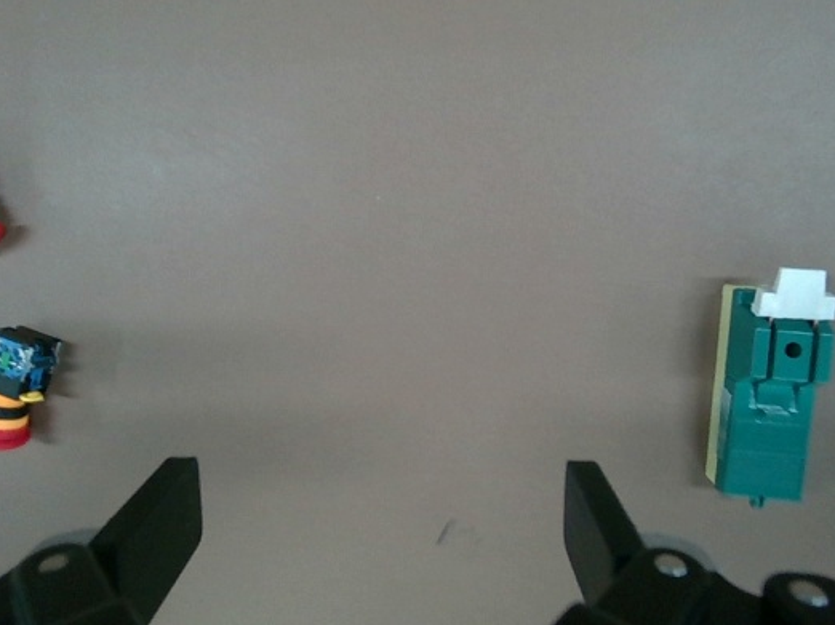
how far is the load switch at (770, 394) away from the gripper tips 26.9 centimeters
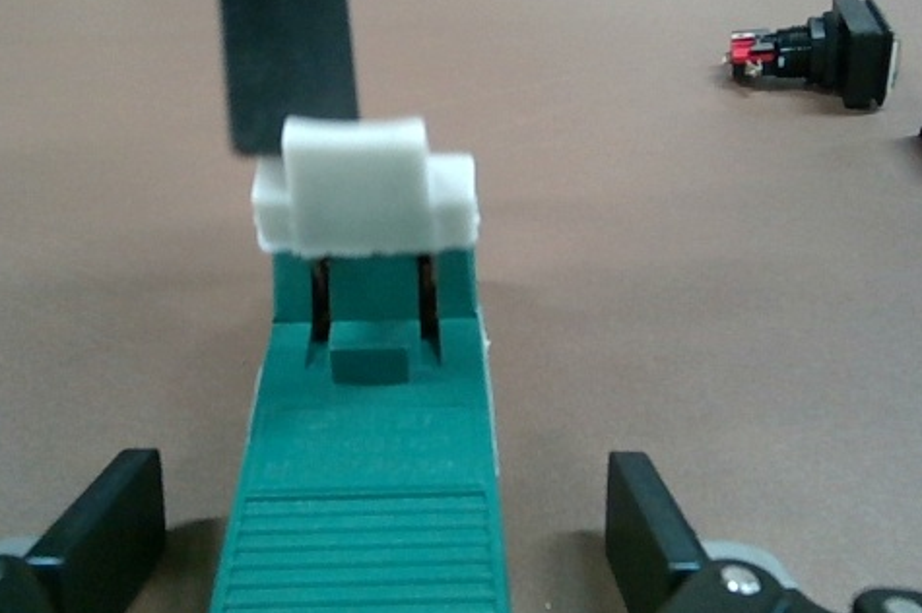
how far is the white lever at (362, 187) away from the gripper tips 7.5 centimeters
